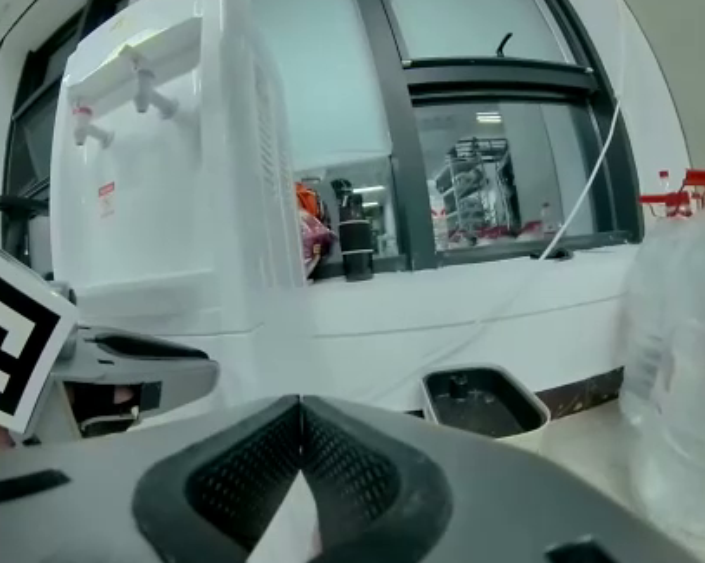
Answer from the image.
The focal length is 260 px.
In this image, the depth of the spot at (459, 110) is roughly 91.3 centimeters.
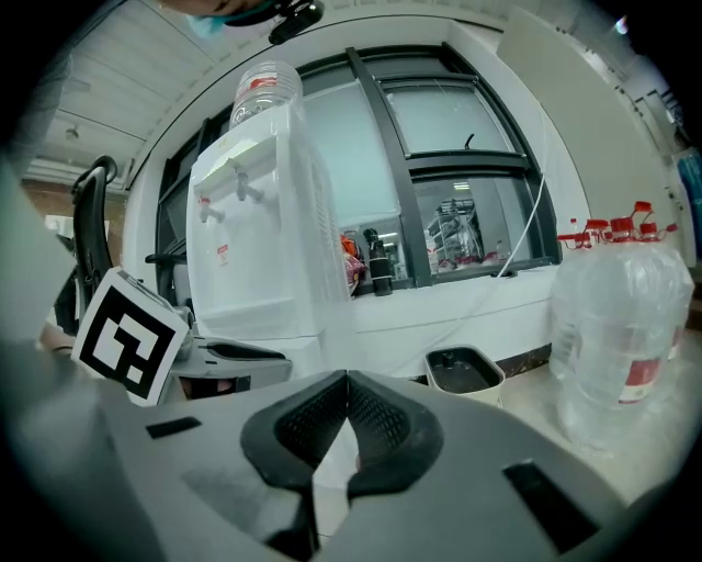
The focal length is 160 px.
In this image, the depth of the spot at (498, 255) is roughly 100.9 centimeters.
